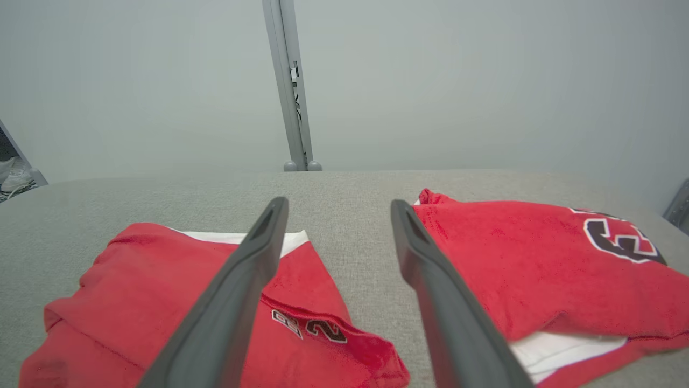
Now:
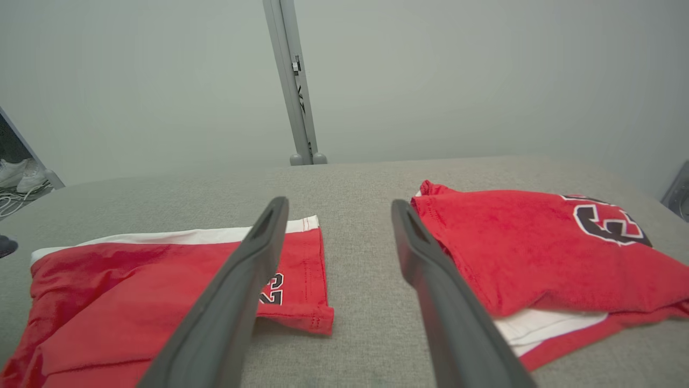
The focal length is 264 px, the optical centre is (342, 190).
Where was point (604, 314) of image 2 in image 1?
[622, 339]
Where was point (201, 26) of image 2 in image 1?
[199, 27]
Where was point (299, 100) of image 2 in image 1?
[296, 107]
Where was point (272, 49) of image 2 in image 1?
[270, 54]
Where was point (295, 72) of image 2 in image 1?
[292, 79]
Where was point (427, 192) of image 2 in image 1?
[427, 201]
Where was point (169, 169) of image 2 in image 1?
[158, 172]
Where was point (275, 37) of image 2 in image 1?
[274, 43]
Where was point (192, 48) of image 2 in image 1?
[189, 49]
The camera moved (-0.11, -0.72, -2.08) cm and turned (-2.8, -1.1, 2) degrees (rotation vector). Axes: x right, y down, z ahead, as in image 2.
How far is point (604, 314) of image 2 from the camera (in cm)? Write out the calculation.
In image 1: (622, 339)
Lens distortion: too large to triangulate
Depth by eye ≈ 18.6 cm
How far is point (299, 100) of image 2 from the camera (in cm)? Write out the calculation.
In image 1: (296, 107)
Lens distortion: small
With the camera's turn undone = (296, 107) rotated by (2.8, 1.1, -2) degrees = (297, 94)
Shift in y = 94 − 100 = -6 px, too small to triangulate
Depth by eye ≈ 69.0 cm
